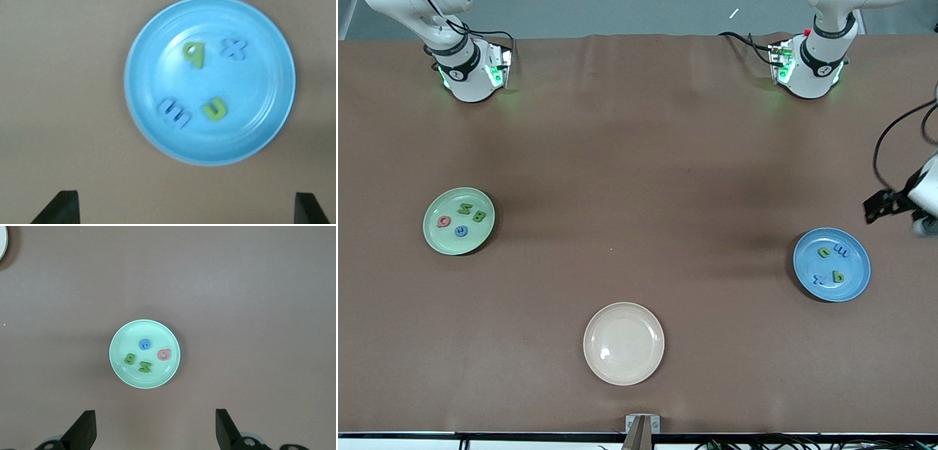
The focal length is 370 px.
How far are you from the bright blue plate near column 263, row 128? Measure from the fingertips.
A: 2348 mm
B: 581 mm
C: 289 mm
D: 1168 mm
C
